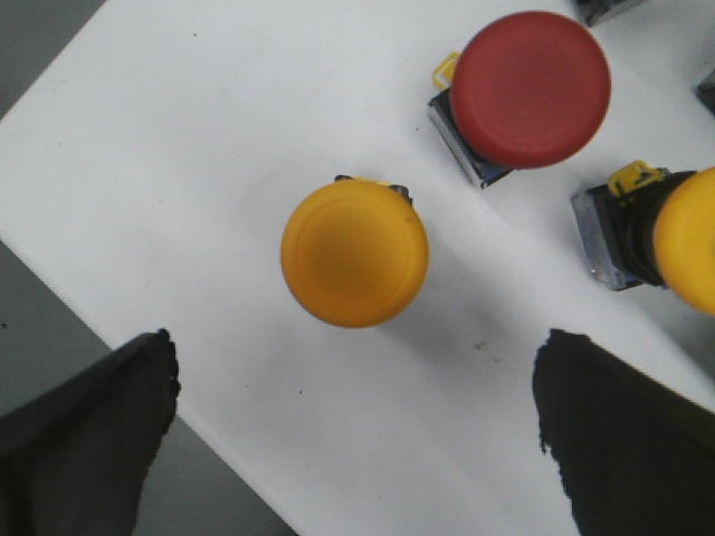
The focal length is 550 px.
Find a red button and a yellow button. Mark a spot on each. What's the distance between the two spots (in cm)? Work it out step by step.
Red button: at (530, 95), depth ≈ 13.4 cm
Yellow button: at (353, 248), depth ≈ 13.8 cm
Gap across the image ≈ 5.7 cm
Depth gap = 13.8 − 13.4 = 0.4 cm
Straight-line distance = √(gap across the image² + depth gap²) = √(5.7² + 0.4²) = 5.7 cm
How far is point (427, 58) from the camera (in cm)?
20.9
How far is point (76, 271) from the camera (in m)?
0.22
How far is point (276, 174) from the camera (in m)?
0.21
